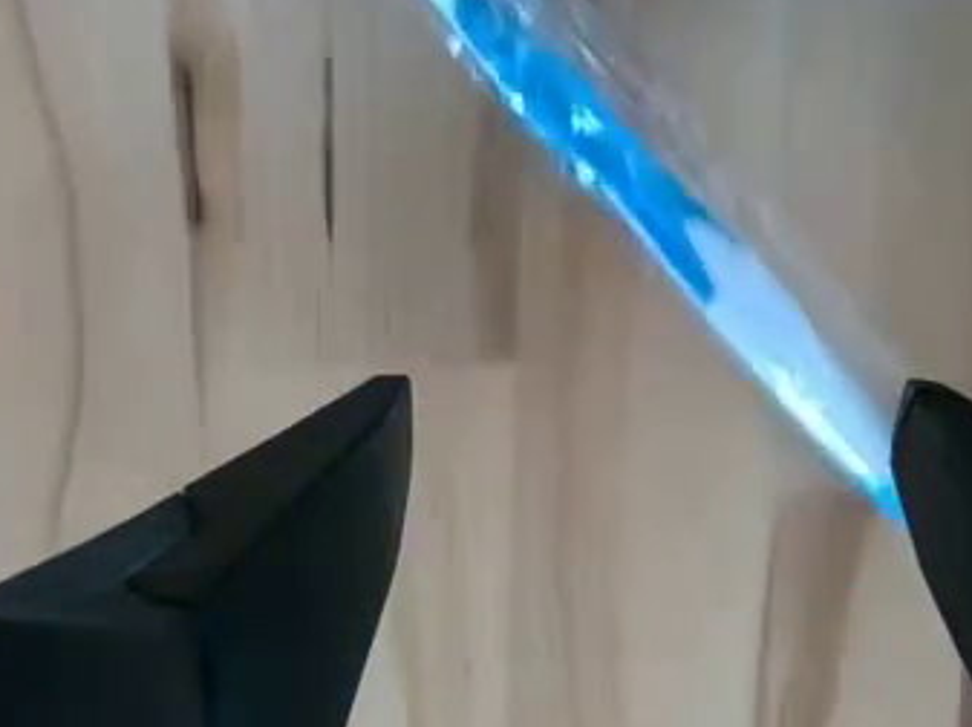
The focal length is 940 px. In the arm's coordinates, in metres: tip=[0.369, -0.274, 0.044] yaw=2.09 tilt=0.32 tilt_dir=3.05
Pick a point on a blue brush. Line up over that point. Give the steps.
Blue brush: at (612, 168)
Going straight down, the gripper lands at: (576, 339)
Error right in the picture ~ 0.006 m
Error up in the picture ~ 0.029 m
Picture right, in the arm's axes = (cos(yaw), sin(yaw)) = (cos(2.09), sin(2.09)) = (-0.496, 0.868)
Picture up, in the arm's axes = (-sin(yaw), cos(yaw)) = (-0.868, -0.496)
Move = error right * picture right + error up * picture up = 0.006 * (-0.496, 0.868) + 0.029 * (-0.868, -0.496) = (-0.028, -0.009) m
Target = tip + move = (0.369, -0.274) + (-0.028, -0.009) = (0.341, -0.283) m
Distance to move = sqrt((-0.028)**2 + (-0.009)**2) = 0.029 m
Lined up before moving (within 0.02 m)? 0.029 >= 0.02, so no
